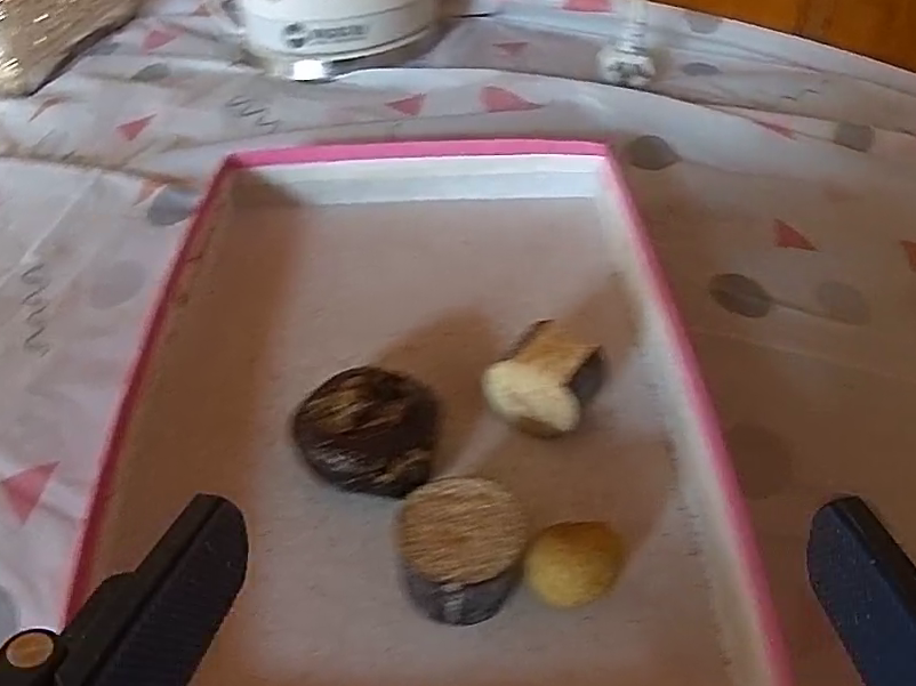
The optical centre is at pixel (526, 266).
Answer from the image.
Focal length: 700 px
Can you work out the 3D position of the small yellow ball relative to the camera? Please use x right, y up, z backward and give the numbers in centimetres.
(1.3, -7.3, -18.0)
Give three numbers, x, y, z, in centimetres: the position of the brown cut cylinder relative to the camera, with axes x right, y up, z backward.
(-1.7, -6.6, -17.4)
